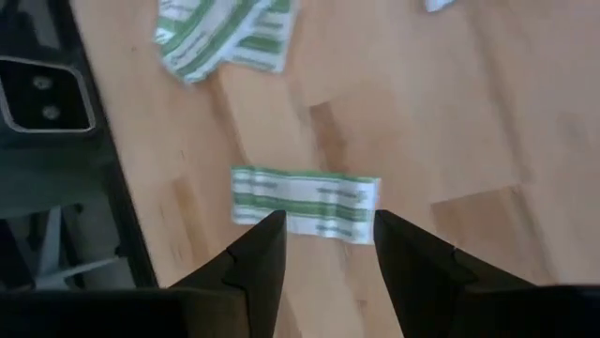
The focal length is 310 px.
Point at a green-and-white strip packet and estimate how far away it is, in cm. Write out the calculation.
Position in the image: (328, 201)
Edge pixels: (299, 233), (306, 172)
Size in pixels = √((306 − 299)² + (233 − 172)²) = 61 px
True size ≈ 3.3 cm
Distance = focal length × true size / size in pixels = 310 × 3.3 / 61 = 16.8 cm
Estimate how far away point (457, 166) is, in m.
0.136
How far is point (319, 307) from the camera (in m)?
0.168
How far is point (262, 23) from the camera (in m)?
0.158
